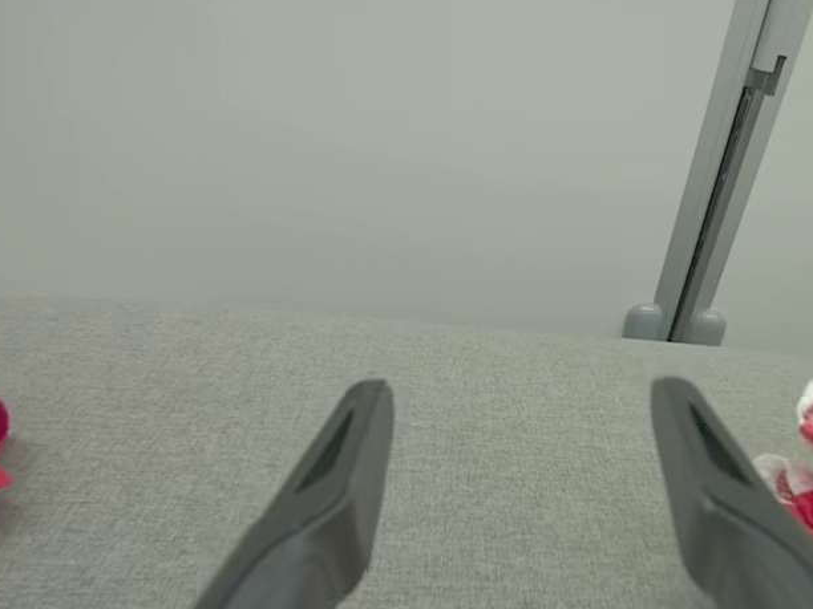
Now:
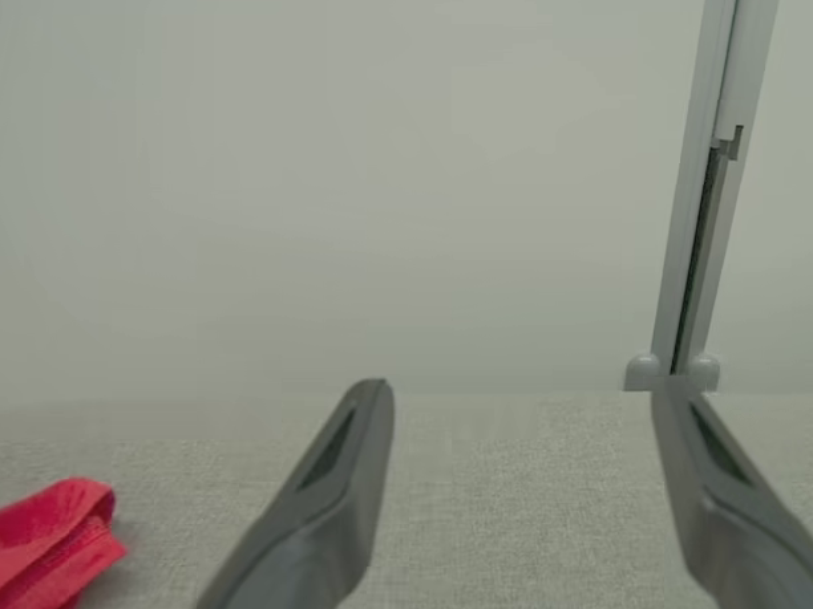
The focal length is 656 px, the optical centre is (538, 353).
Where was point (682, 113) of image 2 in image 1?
[719, 35]
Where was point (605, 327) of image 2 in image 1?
[608, 269]
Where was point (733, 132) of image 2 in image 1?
[774, 62]
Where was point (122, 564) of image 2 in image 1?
[7, 495]
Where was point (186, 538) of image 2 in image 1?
[95, 468]
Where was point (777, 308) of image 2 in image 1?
[795, 266]
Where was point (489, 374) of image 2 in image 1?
[478, 310]
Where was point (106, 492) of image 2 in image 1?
out of view
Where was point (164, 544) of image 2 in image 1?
[65, 474]
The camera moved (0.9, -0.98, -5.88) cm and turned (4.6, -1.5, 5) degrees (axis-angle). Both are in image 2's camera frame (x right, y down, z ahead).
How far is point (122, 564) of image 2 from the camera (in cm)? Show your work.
Match in image 1: (7, 495)
Lens distortion: too large to triangulate
Depth by eye ≈ 27.1 cm
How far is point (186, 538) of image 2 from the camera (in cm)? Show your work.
Match in image 1: (95, 468)
Lens distortion: too large to triangulate
Depth by eye ≈ 28.7 cm
